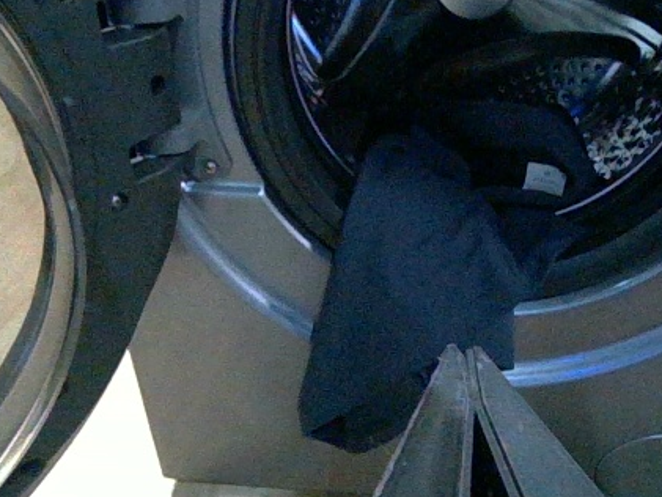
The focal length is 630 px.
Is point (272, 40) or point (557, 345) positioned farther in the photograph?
point (557, 345)

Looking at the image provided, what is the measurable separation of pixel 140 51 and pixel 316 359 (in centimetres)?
24.5

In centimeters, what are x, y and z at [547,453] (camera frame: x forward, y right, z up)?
(7.1, 2.5, -2.4)

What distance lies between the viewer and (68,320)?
0.350 meters

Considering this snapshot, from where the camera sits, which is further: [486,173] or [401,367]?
[486,173]

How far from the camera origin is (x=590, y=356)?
0.534 m

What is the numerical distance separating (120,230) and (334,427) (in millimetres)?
242

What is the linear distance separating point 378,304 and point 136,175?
0.634 feet

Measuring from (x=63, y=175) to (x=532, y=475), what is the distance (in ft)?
1.003

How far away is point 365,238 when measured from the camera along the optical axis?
49.1 cm

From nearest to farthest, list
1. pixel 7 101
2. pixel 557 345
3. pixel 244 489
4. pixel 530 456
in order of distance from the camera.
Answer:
1. pixel 530 456
2. pixel 7 101
3. pixel 557 345
4. pixel 244 489

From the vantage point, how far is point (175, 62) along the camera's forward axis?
424mm

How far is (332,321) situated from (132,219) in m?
0.159

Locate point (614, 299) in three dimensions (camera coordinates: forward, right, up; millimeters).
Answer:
(500, 235, -43)

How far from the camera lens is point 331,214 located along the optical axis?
51.7 centimetres

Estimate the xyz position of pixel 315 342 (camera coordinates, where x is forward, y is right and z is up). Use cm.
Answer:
(48.6, -1.1, -7.2)

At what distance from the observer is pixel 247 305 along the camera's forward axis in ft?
1.785

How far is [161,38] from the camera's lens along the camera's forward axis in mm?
396

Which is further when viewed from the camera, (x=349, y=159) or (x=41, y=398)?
(x=349, y=159)

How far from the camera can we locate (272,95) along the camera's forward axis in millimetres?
456

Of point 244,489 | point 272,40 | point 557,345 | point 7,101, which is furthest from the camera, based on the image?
point 244,489

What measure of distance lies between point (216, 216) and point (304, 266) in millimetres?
81

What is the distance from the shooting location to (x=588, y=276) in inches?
20.07
